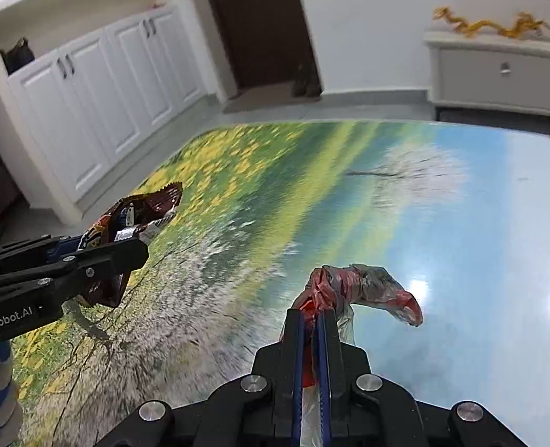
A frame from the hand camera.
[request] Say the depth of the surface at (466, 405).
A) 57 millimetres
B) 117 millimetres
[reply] A
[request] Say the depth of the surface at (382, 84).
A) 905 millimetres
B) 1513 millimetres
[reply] B
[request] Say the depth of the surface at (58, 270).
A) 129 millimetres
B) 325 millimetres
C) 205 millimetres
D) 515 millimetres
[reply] A
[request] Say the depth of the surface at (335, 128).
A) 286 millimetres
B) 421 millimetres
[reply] B
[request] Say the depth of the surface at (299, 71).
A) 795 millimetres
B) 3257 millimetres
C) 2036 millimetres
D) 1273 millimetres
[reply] C
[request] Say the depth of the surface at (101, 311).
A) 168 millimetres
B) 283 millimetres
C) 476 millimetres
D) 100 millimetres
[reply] B
